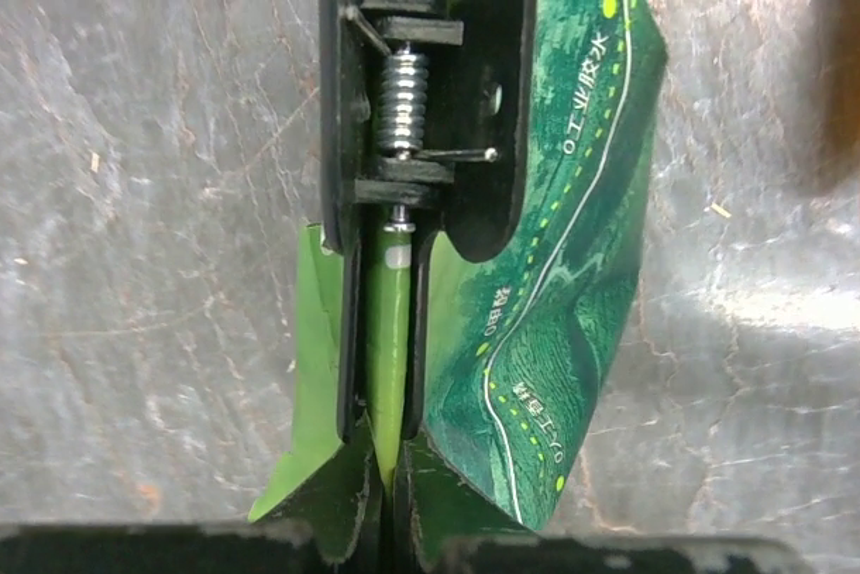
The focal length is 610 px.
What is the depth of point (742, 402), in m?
0.270
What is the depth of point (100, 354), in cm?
36.2
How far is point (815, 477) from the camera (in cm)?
26.9
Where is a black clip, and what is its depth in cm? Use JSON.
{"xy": [425, 59], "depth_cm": 9.8}
